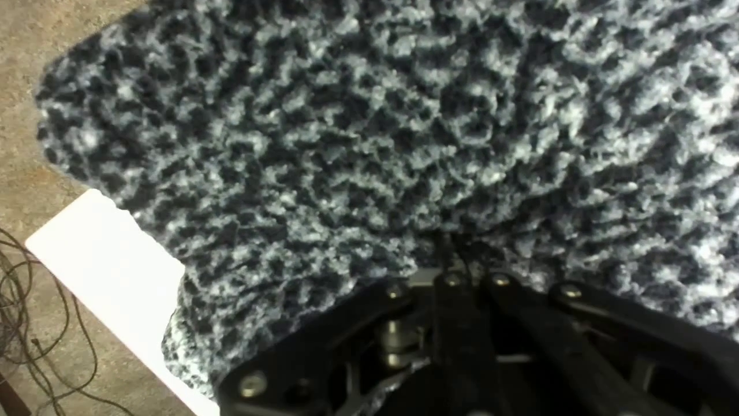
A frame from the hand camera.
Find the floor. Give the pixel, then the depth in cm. [29, 190], 128 centimetres
